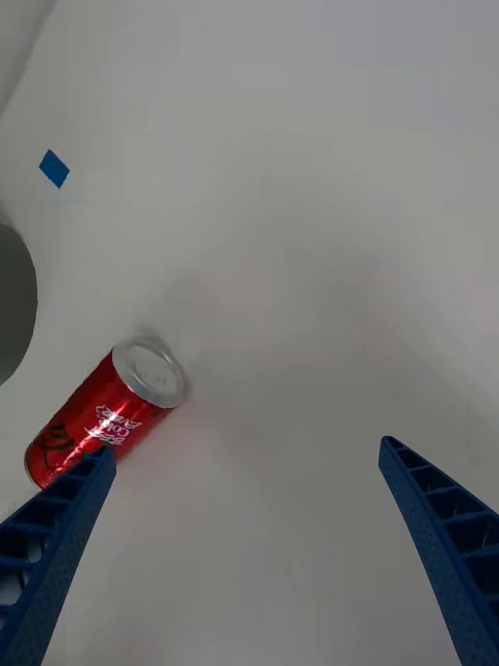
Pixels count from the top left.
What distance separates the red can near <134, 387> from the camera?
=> 8.8 in.
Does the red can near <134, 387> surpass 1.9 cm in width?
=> Yes.
